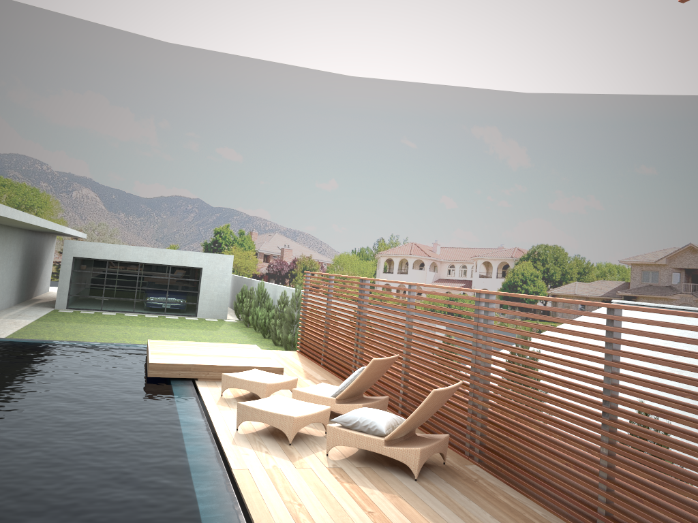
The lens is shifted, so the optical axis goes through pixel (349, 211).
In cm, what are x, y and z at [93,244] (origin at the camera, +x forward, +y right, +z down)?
(2454, -1043, 138)

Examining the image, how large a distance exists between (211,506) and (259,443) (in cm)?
165

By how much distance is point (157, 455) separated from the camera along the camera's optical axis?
17.9ft

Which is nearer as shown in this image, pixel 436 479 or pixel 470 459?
pixel 436 479

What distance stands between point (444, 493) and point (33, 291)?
27453 millimetres

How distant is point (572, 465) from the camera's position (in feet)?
15.5

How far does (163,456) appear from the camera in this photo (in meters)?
5.46

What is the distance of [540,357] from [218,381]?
5.39 m

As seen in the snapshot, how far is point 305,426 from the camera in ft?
22.6

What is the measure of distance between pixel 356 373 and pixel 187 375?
303 cm

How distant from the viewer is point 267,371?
30.4 feet

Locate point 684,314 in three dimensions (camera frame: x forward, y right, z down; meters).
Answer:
(3.94, 2.19, 0.68)

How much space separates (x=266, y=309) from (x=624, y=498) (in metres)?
16.7

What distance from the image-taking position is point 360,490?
5.03 meters

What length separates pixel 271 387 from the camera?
308 inches

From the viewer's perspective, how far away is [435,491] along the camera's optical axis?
17.0 feet

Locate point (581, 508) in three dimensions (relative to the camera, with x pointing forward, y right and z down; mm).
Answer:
(4596, 1776, 2271)

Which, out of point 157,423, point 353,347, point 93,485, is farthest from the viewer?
point 353,347

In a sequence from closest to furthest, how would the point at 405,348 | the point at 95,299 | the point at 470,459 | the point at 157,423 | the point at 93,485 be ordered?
1. the point at 93,485
2. the point at 470,459
3. the point at 157,423
4. the point at 405,348
5. the point at 95,299

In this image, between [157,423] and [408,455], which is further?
[157,423]

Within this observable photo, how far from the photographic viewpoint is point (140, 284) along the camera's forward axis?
82.6 ft

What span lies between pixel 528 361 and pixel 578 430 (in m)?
0.79
